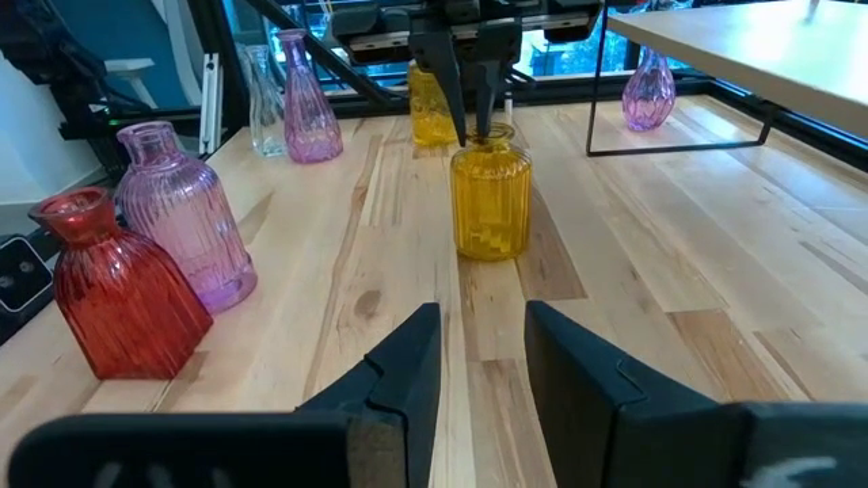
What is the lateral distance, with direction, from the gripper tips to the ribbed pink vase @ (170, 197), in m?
left 0.181 metres
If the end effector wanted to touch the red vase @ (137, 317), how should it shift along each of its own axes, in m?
left 0.185 metres, then down 0.071 metres, then forward 0.124 metres
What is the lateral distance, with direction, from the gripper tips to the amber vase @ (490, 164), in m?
right 0.022 metres
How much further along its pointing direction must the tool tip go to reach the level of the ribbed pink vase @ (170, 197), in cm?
17.1 centimetres
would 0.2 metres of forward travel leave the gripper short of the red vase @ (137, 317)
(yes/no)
no
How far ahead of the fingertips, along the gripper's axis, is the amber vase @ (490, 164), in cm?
21.5 centimetres
